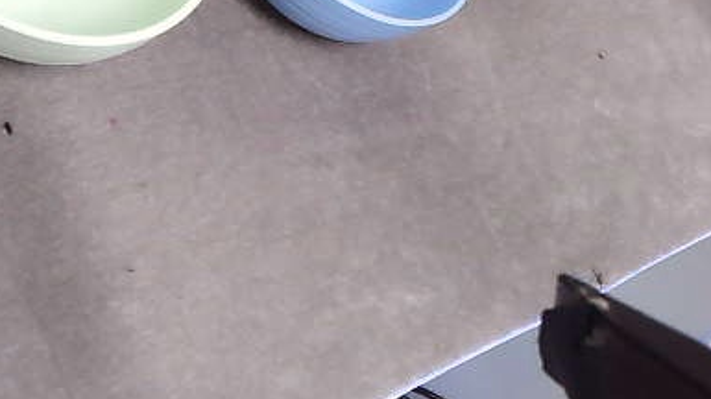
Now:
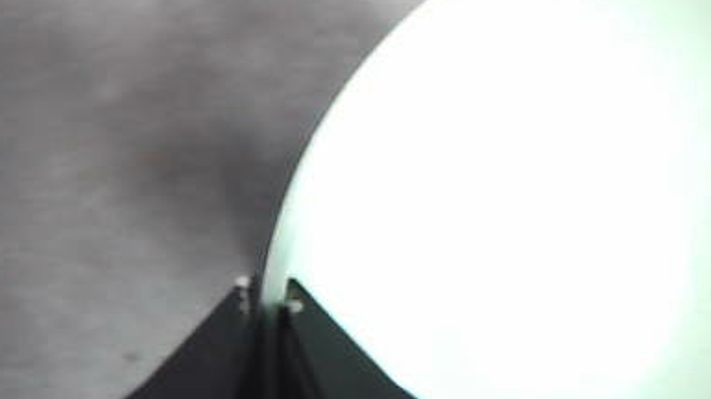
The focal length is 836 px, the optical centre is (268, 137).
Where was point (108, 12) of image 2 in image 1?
out of view
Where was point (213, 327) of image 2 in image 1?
on the gripper
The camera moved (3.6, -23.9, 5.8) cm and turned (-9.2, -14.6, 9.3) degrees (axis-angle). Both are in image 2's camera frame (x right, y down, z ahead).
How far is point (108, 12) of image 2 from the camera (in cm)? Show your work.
In image 1: out of view, so can't triangulate
Depth by eye ≈ 35.9 cm
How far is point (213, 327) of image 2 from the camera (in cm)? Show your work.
In image 1: it moves with the camera, so can't triangulate
Depth by eye ≈ 11.1 cm
